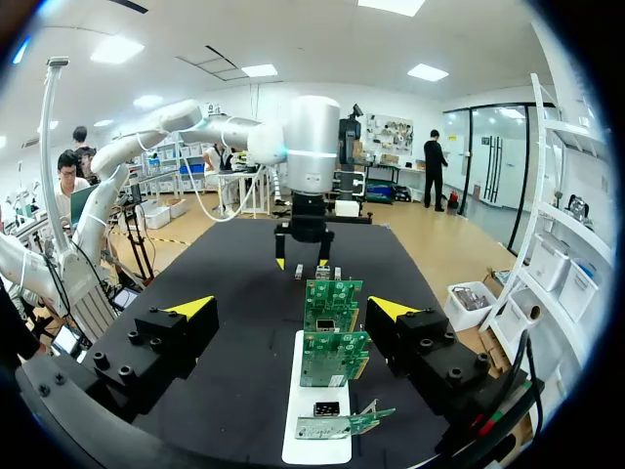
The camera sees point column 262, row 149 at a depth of 0.410 metres.
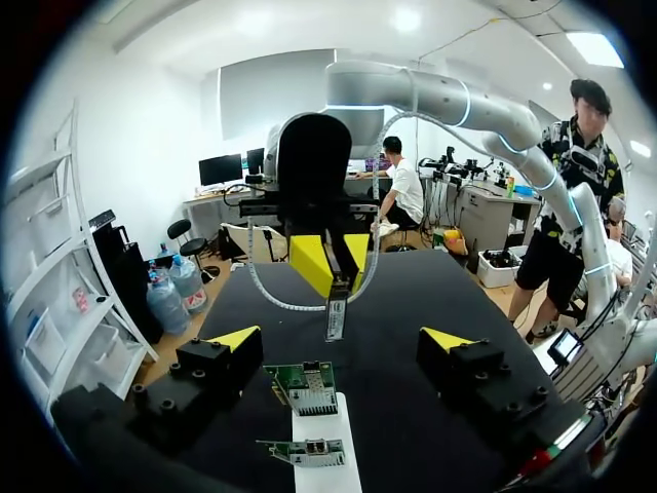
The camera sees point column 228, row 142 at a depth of 2.408 metres.
